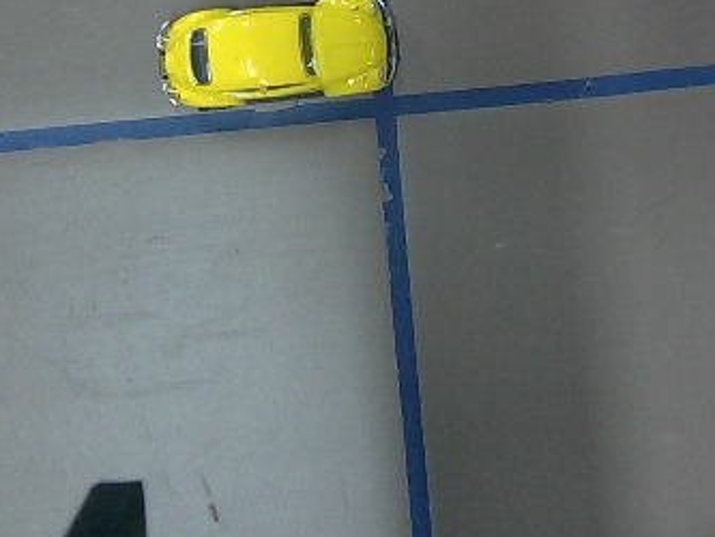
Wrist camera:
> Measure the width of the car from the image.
Around 1.6 in, I'd say.
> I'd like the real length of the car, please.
I'd say 4.5 in.
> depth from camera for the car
About 18.1 in.
